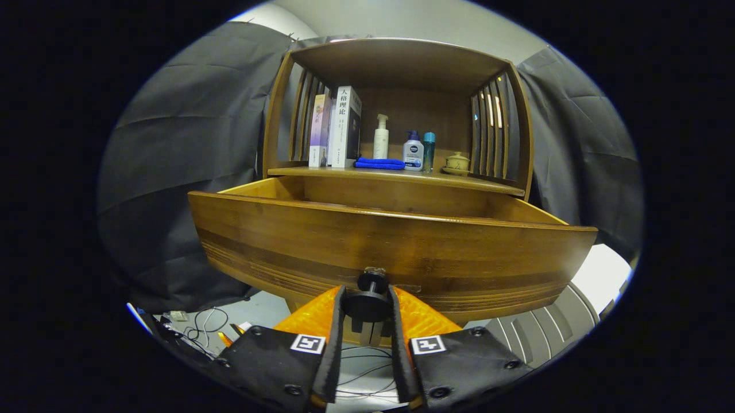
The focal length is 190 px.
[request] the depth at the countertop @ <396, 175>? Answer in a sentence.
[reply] The countertop @ <396, 175> sits 315 mm from the camera.
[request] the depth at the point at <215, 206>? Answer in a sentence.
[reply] The point at <215, 206> sits 161 mm from the camera.
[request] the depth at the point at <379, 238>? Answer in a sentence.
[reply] The point at <379, 238> sits 140 mm from the camera.
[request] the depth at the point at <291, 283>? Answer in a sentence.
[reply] The point at <291, 283> sits 172 mm from the camera.
